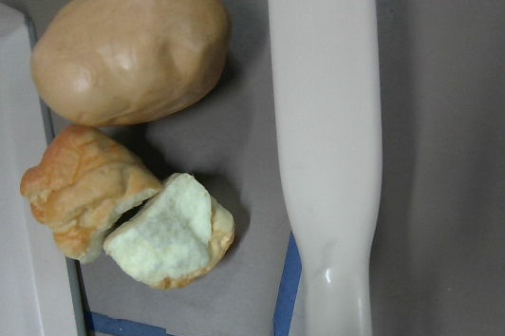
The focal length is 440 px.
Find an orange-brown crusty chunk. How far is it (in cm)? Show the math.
Pixel: (87, 179)
Opposite edges: (49, 226), (124, 146)
Size in the image = √((124 - 49)² + (226 - 146)²) = 110 px
Real size ≈ 5.0 cm
Depth = focal length × real size / size in the image = 440 × 5.0 / 110 = 20.0 cm
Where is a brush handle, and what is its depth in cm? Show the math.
Pixel: (324, 29)
Opposite edges: (290, 218), (376, 214)
Size in the image = √((376 - 290)² + (218 - 214)²) = 86 px
Real size ≈ 3.2 cm
Depth = focal length × real size / size in the image = 440 × 3.2 / 86 = 16.4 cm
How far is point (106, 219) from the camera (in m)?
0.204
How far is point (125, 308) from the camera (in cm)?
23.9
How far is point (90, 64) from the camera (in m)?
0.180
